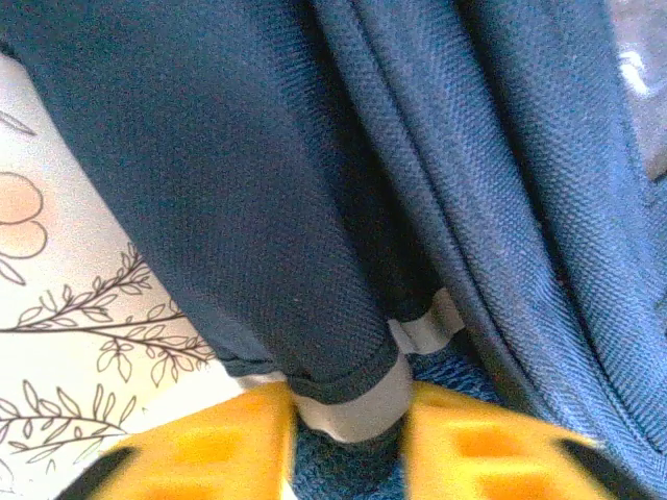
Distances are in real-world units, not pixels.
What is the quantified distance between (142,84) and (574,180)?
0.07 metres

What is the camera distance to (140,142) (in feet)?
0.22

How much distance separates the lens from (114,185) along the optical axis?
0.07 metres

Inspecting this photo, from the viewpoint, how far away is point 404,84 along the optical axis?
0.06m

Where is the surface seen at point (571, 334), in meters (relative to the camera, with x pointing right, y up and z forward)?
(0.045, -0.016, 0.077)

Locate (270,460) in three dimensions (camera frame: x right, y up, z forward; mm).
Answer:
(-11, -34, 64)

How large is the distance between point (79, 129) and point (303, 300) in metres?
0.05

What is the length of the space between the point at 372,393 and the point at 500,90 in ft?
0.18

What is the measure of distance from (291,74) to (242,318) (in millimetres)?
43

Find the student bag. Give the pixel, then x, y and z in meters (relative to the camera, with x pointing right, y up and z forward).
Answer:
(314, 188), at (-0.004, 0.011, 0.068)

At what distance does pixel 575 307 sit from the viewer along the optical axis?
0.251 feet

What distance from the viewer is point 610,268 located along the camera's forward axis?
0.07 metres

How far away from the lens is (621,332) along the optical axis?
0.249 ft

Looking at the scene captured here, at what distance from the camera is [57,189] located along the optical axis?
0.08 m

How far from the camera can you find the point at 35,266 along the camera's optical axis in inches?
3.11
